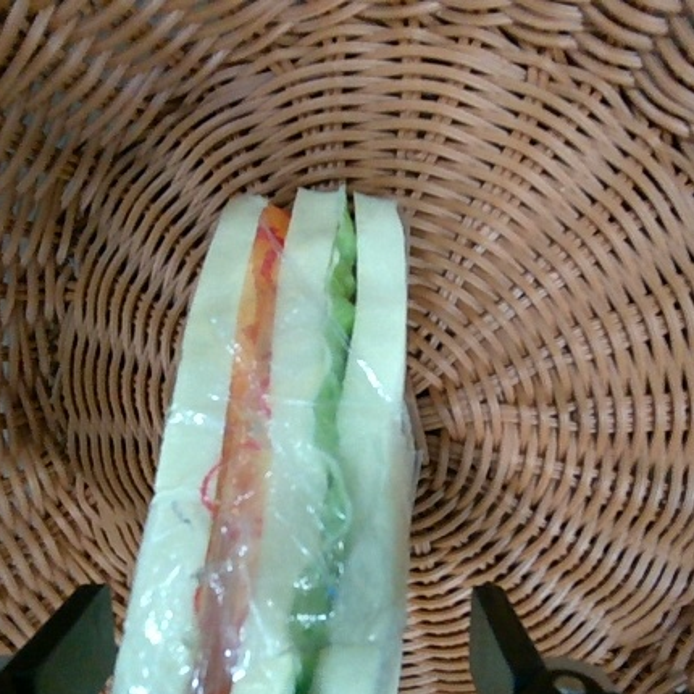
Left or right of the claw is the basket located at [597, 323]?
Right.
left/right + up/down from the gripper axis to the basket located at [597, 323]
Right 82 millimetres; up 70 millimetres.
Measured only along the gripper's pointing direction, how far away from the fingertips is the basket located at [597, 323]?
18 millimetres.
